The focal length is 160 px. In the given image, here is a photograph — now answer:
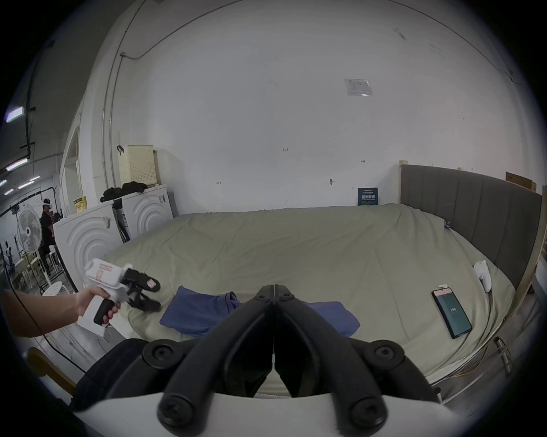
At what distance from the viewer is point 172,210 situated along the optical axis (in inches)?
65.58

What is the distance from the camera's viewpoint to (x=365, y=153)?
1.080 m

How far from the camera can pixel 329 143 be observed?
112.6 cm

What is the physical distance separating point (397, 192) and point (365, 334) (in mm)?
1294

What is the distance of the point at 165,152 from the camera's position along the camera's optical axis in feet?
4.774

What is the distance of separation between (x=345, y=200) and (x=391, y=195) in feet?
1.397

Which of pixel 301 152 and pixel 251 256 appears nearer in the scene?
pixel 251 256

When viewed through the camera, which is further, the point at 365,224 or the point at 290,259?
the point at 365,224

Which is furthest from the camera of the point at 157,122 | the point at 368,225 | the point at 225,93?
the point at 157,122

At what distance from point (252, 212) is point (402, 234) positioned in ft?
3.314

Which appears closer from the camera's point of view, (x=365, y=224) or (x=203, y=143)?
(x=365, y=224)

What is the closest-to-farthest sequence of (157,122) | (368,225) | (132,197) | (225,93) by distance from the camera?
1. (368,225)
2. (132,197)
3. (225,93)
4. (157,122)

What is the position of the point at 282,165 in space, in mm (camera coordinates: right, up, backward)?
(71, 429, -1261)

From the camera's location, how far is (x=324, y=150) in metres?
1.153

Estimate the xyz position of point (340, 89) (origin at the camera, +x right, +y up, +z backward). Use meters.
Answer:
(0.536, 1.038, -0.948)

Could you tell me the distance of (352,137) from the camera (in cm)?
106.6

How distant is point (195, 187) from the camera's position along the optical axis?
149.9cm

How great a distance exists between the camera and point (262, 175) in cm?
131.8

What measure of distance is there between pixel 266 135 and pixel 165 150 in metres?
1.189

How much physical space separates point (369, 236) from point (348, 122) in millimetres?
944

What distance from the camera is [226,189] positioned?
142.9cm

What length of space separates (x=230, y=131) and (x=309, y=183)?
0.824 meters

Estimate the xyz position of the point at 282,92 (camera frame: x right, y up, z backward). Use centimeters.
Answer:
(7.0, 103.0, -105.8)
